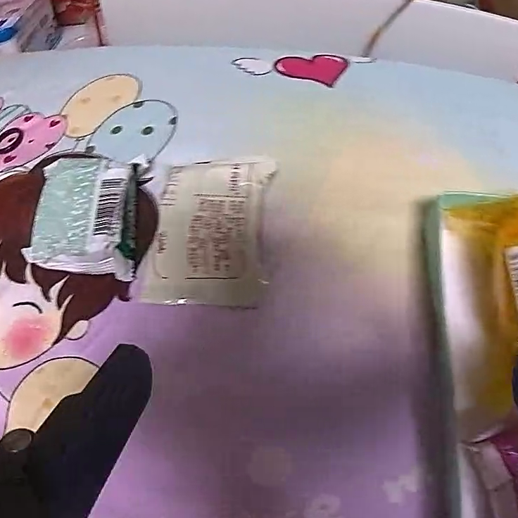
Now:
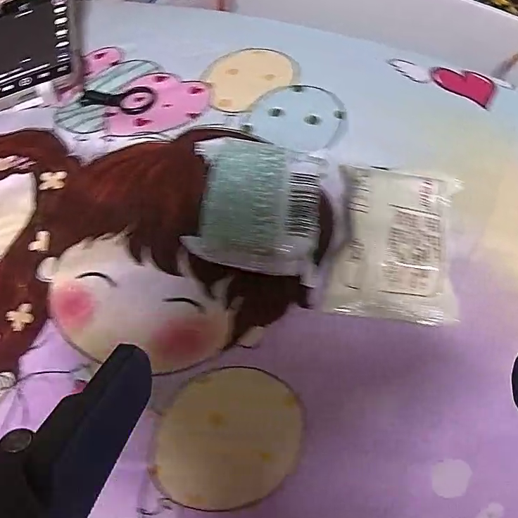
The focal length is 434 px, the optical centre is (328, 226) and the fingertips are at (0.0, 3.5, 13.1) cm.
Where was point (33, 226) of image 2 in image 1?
out of view
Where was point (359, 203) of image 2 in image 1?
[166, 198]
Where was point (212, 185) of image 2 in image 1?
[41, 201]
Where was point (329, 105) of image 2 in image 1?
[165, 114]
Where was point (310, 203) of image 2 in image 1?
[115, 203]
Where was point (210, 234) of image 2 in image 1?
[37, 243]
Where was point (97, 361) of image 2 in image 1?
out of view
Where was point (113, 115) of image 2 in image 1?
out of view
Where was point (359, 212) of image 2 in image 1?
[165, 206]
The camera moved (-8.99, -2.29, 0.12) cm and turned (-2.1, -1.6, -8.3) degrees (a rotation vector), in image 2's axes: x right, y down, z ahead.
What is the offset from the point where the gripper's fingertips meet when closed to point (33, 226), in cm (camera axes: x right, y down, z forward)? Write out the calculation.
Match in image 1: out of view, so can't triangulate
Estimated depth: about 18.9 cm
Right of the camera: about -15.5 cm
Down from the camera: about 0.0 cm
From the fingertips = (right, down, depth) - fingertips = (-15.5, 0.0, 18.9) - (0.0, 3.5, 13.1) = (-15.5, -3.5, 5.8) cm
Is that point where the fingertips would close? no
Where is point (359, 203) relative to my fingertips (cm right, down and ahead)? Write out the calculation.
Match in image 1: (166, 198)
Lens distortion: small
Without the rotation = (166, 198) rotated by (2.1, 1.6, 8.3) degrees = (186, 160)
Disparity in x = 186 - 359 = -173 px
Pixels from centre = 186 - 328 = -142 px
Depth = (focal length * move right - pixels from centre * move ahead) / disparity = (434 * (-8.99) - (-142) * 0.12) / (-173) = (-3901.66 - (-17.04)) / (-173) = -3884.62 / (-173) = 22.5 cm
Right of the camera = (x - centre x) * depth / focal length = (359 - 328) * 22.5 / 434 = 1.6 cm
Down from the camera = (y - centre y) * depth / focal length = (203 - 226) * 22.5 / 434 = -1.2 cm
From the fingertips = (right, down, depth) - fingertips = (1.6, -1.2, 22.5) - (0.0, 3.5, 13.1) = (1.6, -4.7, 9.4) cm
Is that point where the fingertips would close? no
